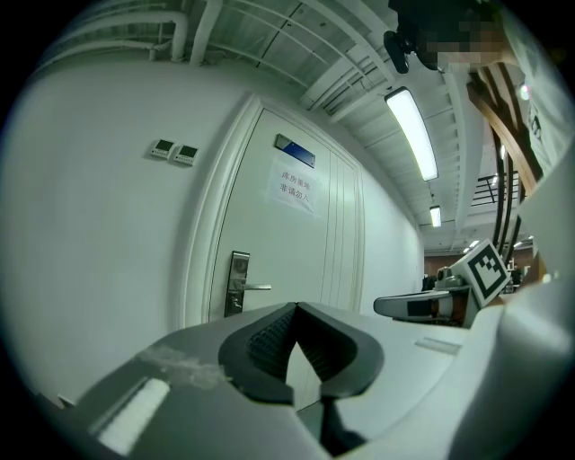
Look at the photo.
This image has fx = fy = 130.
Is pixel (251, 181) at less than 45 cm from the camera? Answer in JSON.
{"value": false}
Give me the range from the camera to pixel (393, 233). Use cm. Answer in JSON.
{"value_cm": 134.7}
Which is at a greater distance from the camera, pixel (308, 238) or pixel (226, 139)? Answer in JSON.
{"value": "pixel (308, 238)"}
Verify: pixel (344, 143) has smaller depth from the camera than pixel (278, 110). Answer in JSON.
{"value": false}
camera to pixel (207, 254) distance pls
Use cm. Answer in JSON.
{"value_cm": 45.7}
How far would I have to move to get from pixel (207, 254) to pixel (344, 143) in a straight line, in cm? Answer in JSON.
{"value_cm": 131.3}
